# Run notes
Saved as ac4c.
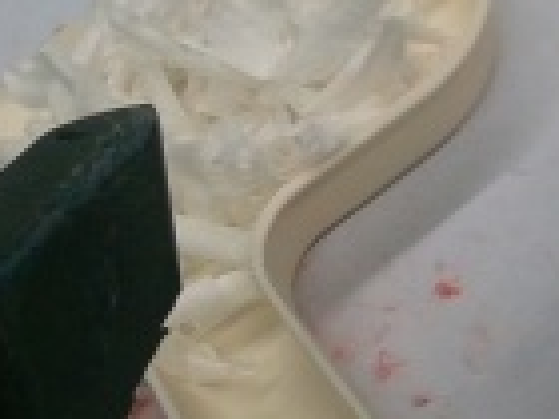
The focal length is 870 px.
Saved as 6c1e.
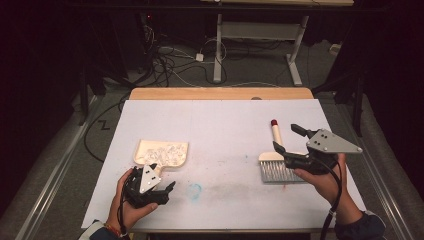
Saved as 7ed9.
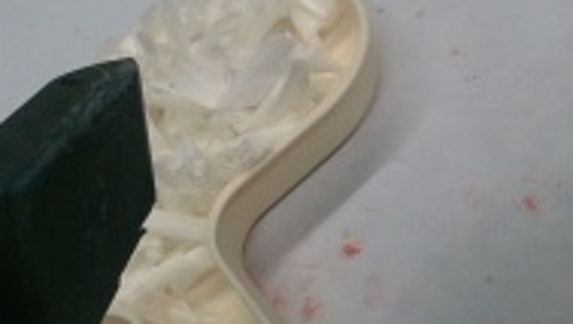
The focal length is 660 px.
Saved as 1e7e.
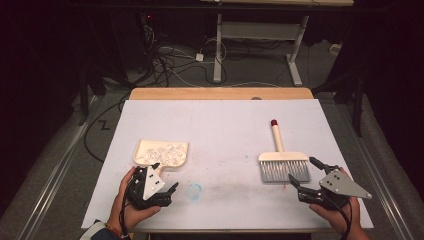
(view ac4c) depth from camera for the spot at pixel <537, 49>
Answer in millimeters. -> 176 millimeters.
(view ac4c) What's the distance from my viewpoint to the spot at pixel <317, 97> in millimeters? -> Around 161 millimeters.
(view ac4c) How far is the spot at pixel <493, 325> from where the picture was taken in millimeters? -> The camera is 149 millimeters from the spot at pixel <493, 325>.
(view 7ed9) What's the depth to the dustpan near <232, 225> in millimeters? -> Depth: 171 millimeters.
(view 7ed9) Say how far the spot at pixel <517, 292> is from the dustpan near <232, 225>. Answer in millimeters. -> It comes to 72 millimeters.
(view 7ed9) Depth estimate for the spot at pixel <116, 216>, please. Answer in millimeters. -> It's 100 millimeters away.
